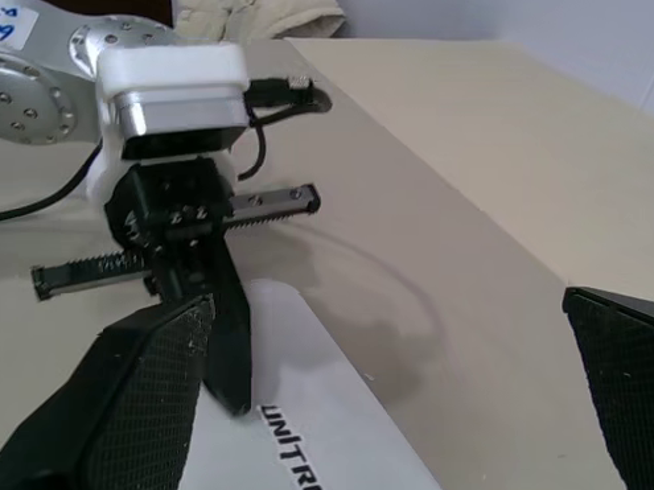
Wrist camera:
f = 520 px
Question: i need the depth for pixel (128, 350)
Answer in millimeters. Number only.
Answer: 71

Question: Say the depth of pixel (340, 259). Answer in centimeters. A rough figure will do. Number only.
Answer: 33

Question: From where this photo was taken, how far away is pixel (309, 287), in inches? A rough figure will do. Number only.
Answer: 12

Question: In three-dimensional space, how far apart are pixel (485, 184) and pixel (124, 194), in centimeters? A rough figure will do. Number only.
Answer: 32

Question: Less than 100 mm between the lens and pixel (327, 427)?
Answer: No

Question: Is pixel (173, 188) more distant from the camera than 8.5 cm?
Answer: Yes

